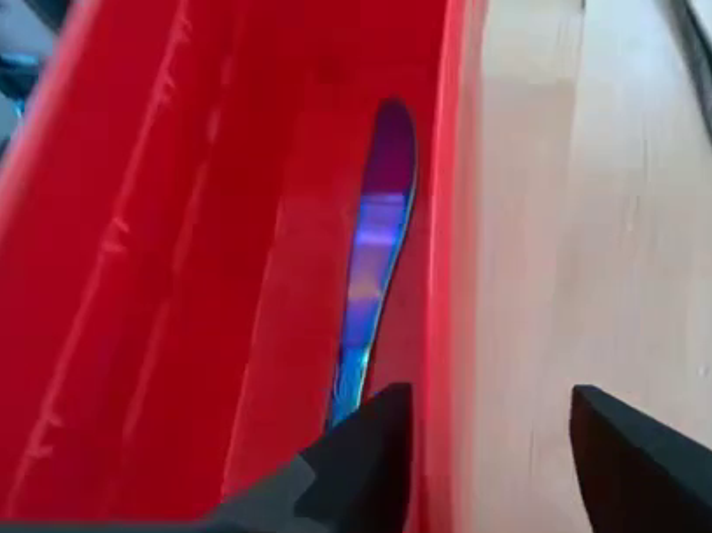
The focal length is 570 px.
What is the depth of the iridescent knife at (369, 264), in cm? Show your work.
True span ≈ 1.6 cm
Opposite edges: (350, 261), (393, 269)
Span in pixels = √((393 - 350)² + (269 - 261)²) = 44 px
Distance from the camera = focal length · true span / span in pixels = 570 · 1.6 / 44 = 20.7 cm
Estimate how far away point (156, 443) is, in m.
0.151
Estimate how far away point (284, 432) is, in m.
0.181
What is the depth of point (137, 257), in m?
0.146
